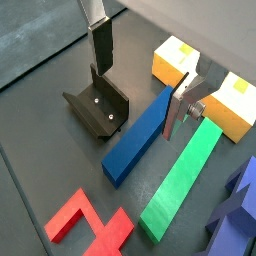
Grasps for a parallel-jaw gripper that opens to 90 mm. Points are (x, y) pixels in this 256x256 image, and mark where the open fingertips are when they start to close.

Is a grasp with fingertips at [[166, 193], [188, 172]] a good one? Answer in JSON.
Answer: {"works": false, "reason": "too_narrow"}

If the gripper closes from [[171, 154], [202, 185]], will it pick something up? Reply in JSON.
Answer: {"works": true}

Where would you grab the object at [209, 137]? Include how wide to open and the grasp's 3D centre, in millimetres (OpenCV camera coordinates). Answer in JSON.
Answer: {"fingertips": [[168, 162], [195, 191]], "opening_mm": 59, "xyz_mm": [105, 67, 288]}

